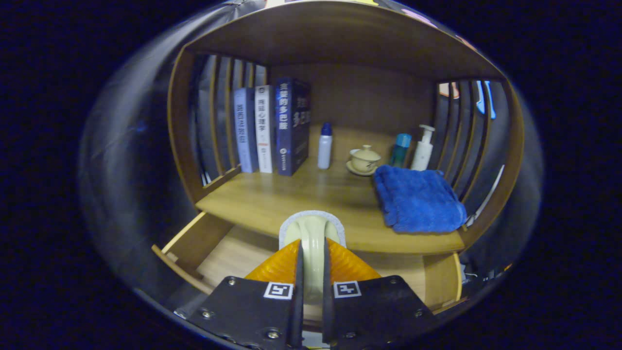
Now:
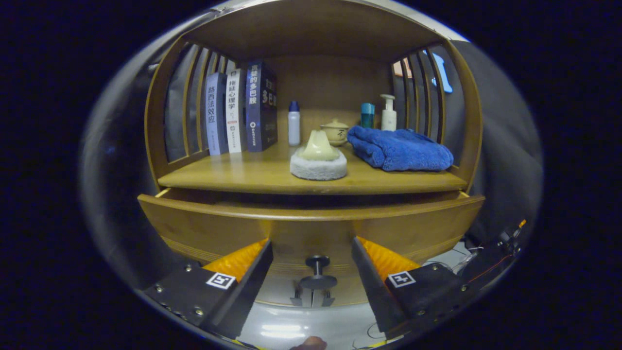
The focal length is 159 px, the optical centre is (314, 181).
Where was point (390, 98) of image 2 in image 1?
[429, 130]
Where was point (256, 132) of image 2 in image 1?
[287, 158]
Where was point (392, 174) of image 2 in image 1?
[399, 235]
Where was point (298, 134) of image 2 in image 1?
[328, 159]
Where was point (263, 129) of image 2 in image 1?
[293, 154]
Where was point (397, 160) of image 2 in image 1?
[407, 226]
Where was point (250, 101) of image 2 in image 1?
[281, 126]
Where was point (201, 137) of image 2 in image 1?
[232, 156]
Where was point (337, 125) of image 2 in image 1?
[368, 155]
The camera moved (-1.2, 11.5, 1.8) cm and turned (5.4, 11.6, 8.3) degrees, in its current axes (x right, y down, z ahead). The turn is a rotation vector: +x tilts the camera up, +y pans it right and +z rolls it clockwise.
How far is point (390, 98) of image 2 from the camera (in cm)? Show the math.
In image 1: (429, 130)
Lens distortion: too large to triangulate
Depth ≈ 35.8 cm
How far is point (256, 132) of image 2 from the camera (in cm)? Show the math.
In image 1: (287, 158)
Lens distortion: too large to triangulate
Depth ≈ 32.9 cm
